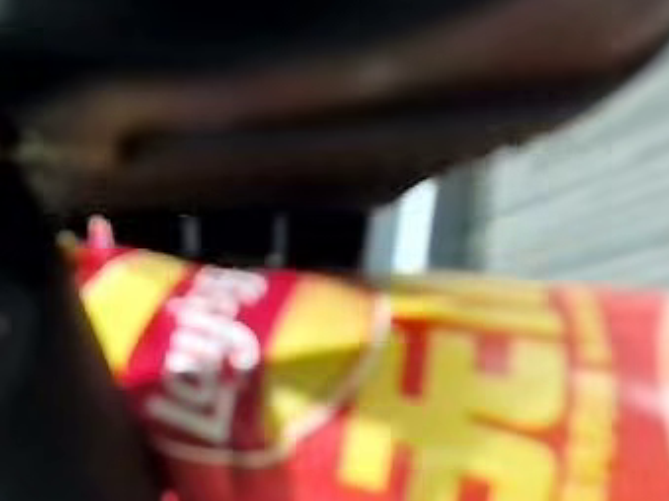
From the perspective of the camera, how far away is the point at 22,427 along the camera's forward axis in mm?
51

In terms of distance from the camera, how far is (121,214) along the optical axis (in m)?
0.073

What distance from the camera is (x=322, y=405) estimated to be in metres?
0.071

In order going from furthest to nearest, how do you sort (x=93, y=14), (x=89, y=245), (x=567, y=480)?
(x=89, y=245), (x=567, y=480), (x=93, y=14)

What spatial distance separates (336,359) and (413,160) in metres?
0.025

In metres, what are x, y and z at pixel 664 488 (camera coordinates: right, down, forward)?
(0.034, 0.025, 0.067)

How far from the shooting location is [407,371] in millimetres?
73

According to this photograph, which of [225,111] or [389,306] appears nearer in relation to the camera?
[225,111]

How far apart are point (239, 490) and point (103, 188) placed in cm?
4.0

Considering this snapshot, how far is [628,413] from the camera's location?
70mm

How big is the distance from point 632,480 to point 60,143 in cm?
6.8

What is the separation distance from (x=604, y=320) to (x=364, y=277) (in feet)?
0.096

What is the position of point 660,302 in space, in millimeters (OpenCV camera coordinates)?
(39, 7, 81)

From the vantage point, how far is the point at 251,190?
0.071 metres

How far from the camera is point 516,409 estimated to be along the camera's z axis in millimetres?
71

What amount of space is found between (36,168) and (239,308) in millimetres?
32

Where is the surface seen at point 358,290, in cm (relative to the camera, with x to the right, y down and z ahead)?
(0.3, 0.6, 8.1)

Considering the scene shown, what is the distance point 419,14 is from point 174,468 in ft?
0.186

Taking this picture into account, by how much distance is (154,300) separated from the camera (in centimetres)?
8.3

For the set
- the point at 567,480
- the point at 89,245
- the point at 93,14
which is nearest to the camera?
the point at 93,14

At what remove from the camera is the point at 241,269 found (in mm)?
88

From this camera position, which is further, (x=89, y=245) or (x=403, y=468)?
(x=89, y=245)

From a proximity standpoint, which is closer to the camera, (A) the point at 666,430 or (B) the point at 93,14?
(B) the point at 93,14
